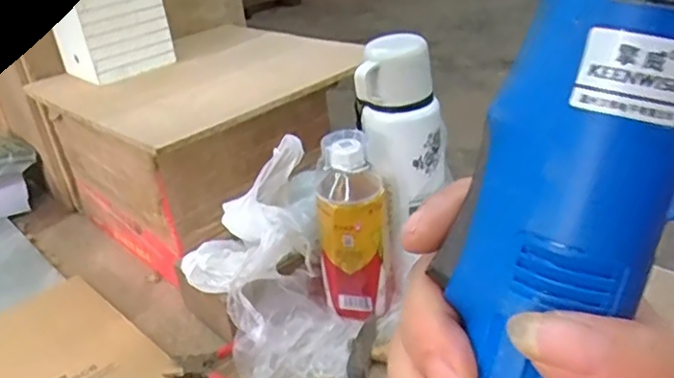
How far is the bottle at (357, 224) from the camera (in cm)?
59.0
